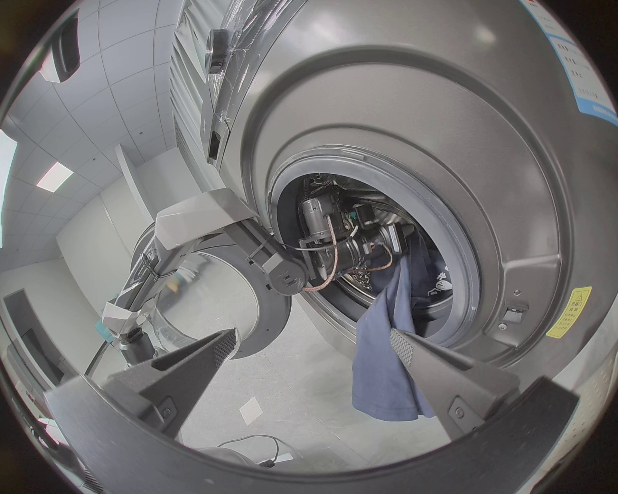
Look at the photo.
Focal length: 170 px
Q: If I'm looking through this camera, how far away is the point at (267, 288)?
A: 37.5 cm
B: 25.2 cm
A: A
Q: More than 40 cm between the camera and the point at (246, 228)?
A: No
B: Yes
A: A
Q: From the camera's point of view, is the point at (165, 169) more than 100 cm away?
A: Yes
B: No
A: A
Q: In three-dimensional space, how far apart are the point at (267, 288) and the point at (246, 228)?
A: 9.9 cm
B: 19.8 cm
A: B
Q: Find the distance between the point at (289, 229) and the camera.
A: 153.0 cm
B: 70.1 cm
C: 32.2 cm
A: C
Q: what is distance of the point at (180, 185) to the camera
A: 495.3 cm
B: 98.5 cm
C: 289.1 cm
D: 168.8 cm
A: C
